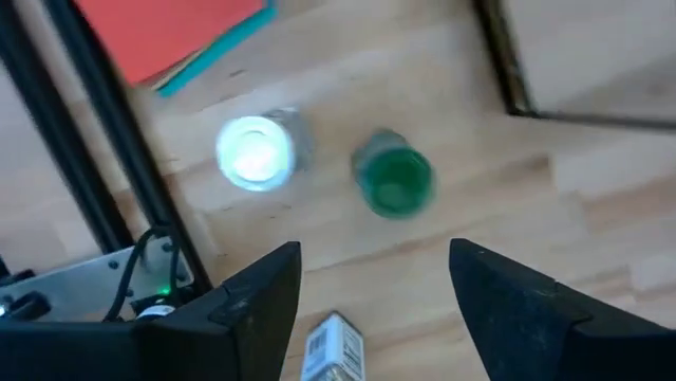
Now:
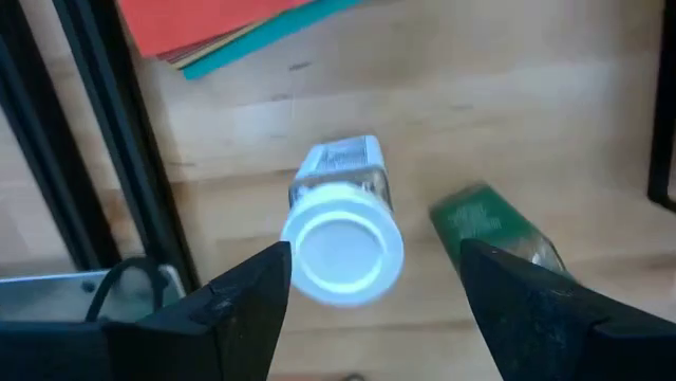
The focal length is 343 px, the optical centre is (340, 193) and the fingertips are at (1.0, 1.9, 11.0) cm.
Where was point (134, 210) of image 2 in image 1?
[142, 201]
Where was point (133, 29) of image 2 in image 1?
[120, 66]
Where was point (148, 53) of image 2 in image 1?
[133, 81]
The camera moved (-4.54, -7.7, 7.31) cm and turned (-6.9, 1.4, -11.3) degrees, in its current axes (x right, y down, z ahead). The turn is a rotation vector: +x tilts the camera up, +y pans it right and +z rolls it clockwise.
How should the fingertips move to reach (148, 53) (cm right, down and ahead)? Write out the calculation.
Same point in image 1: (133, 81)
Lens distortion: small
Without the rotation = (133, 81) rotated by (6.9, -1.4, 11.3) degrees = (141, -12)
Shift in y = -12 − 53 = -65 px
Pixels from centre = -12 − 193 = -205 px
Depth = (focal length × move down − pixels from centre × move ahead) / shift = (343 × (-7.7) − (-205) × 7.31) / (-65) = (-2641.1 − (-1498.55)) / (-65) = -1142.55 / (-65) = 17.6 cm
Right of the camera = (x − centre x) × depth / focal length = (148 − 340) × 17.6 / 343 = -9.9 cm
Down from the camera = (y − centre y) × depth / focal length = (53 − 193) × 17.6 / 343 = -7.2 cm
Offset = (right, down, depth) − fingertips = (-9.9, -7.2, 17.6) − (1.0, 1.9, 11.0) = (-10.9, -9.1, 6.6) cm
Between the fingers? no
